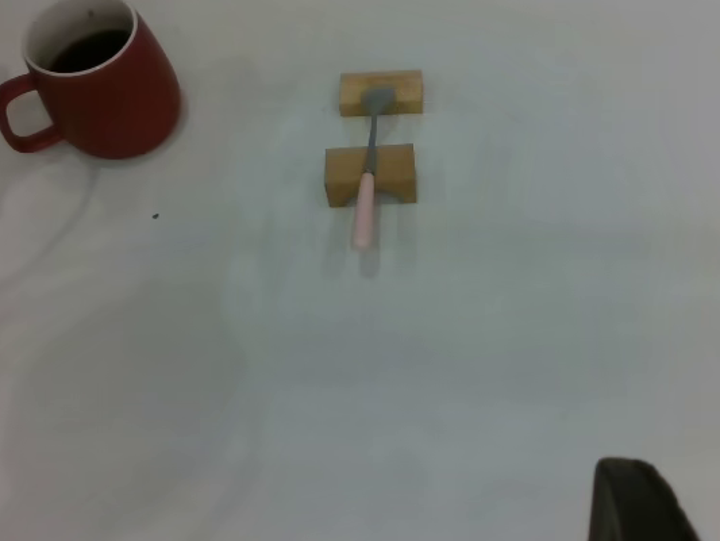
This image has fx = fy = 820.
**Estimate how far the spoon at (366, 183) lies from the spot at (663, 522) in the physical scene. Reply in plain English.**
Straight line: 0.461 m.

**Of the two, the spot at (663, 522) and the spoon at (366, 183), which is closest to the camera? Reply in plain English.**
The spot at (663, 522) is in front.

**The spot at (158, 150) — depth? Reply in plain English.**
Maybe 0.611 m.

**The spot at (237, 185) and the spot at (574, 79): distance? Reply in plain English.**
Around 0.262 m.

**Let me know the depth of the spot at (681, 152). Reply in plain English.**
Roughly 0.573 m.

